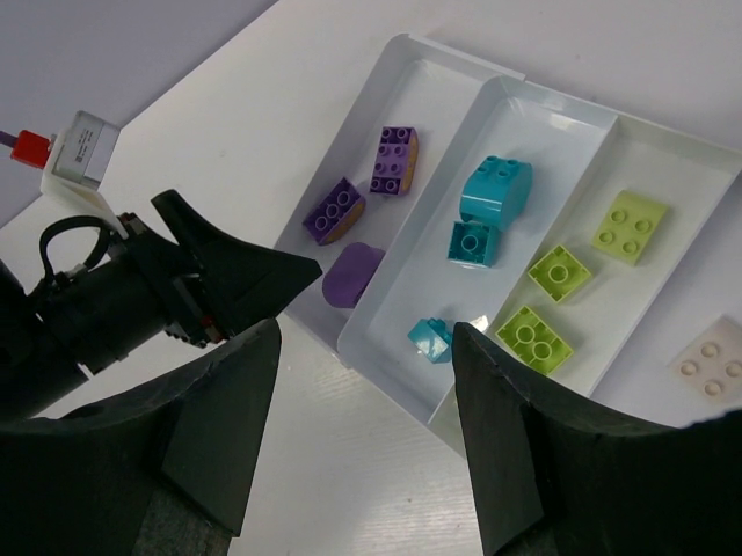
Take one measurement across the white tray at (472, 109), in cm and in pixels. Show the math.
True size ≈ 29.0 cm
Edge pixels: (341, 129), (635, 326)
Apparent size = √((635 − 341)² + (326 − 129)²) = 354 px
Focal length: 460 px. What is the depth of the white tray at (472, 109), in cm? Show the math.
Depth = focal length × true size ÷ apparent size = 460 × 29.0 ÷ 354 = 37.7 cm
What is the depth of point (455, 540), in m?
0.355
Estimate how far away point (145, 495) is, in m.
0.068
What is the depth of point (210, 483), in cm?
9.2
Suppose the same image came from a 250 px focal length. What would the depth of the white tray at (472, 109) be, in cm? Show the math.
Depth = focal length × true size ÷ apparent size = 250 × 29.0 ÷ 354 = 20.5 cm
